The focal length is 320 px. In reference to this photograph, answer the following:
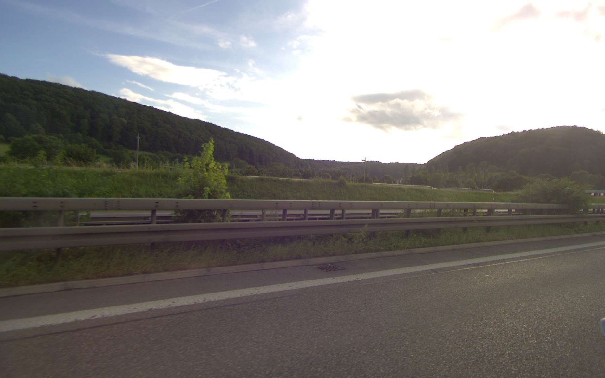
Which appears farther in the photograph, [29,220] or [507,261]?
[507,261]

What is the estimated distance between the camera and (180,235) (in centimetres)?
564

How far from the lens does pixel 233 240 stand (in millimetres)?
6721

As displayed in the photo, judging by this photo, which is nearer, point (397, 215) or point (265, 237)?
point (265, 237)

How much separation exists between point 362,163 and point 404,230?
129ft

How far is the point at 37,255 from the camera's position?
16.4 ft

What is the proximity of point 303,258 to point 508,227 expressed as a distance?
8.69 metres

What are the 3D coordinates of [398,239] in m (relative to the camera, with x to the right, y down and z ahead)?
(2.48, 1.26, 8.28)

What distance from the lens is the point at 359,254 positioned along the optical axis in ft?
23.8

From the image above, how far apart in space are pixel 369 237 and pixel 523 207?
8089 millimetres

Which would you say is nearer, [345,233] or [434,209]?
[345,233]

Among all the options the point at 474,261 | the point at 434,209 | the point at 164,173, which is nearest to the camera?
the point at 474,261

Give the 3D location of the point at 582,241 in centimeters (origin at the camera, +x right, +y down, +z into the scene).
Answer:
(960, 171, 1087)

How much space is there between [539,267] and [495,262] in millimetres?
814

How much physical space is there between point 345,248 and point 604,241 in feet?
32.6

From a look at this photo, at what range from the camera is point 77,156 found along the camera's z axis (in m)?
60.7

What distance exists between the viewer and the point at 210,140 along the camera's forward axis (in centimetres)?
723

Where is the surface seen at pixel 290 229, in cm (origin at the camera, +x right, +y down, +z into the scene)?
(-25, 83, 678)

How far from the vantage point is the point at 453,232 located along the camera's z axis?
9.67 meters

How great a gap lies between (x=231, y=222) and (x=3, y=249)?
327 centimetres

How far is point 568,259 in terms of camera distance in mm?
7650

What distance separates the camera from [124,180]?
24517 millimetres

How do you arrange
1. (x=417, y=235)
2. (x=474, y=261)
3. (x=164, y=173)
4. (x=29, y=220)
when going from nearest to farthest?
(x=29, y=220) → (x=474, y=261) → (x=417, y=235) → (x=164, y=173)
